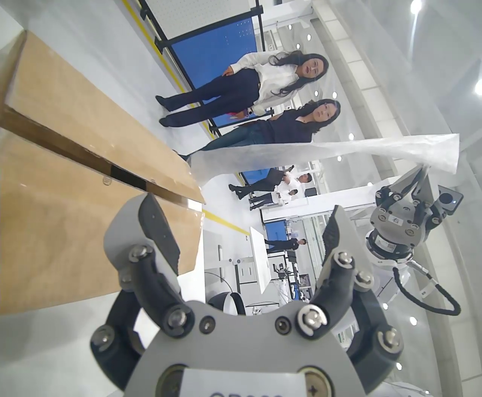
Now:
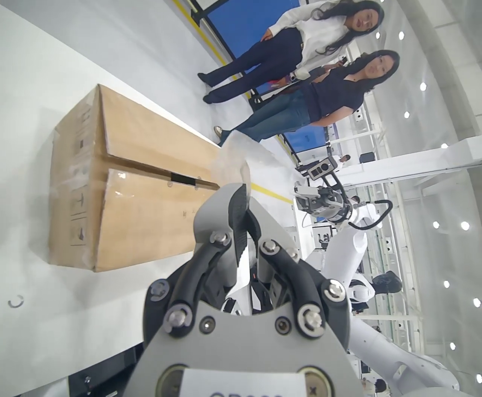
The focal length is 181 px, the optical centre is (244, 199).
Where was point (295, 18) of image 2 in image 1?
[254, 61]
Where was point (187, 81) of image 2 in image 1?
[143, 100]
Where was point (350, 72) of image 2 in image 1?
[300, 114]
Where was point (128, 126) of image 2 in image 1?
[54, 86]
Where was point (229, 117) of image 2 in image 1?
[186, 143]
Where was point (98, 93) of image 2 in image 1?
[22, 40]
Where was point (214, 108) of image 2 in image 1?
[171, 132]
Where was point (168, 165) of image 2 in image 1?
[108, 153]
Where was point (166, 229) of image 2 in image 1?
[92, 250]
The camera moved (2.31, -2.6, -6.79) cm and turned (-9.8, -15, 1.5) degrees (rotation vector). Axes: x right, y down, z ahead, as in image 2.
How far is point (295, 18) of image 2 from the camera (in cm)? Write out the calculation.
Match in image 1: (254, 61)
Lens distortion: too large to triangulate
Depth ≈ 127.7 cm
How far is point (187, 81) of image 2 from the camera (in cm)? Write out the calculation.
Match in image 1: (143, 100)
Lens distortion: small
Corrected for the turn = (143, 100) rotated by (9.8, 15, -1.5) degrees = (188, 72)
Disparity in y = 72 - 81 = -9 px, too small to triangulate
Depth ≈ 161.7 cm
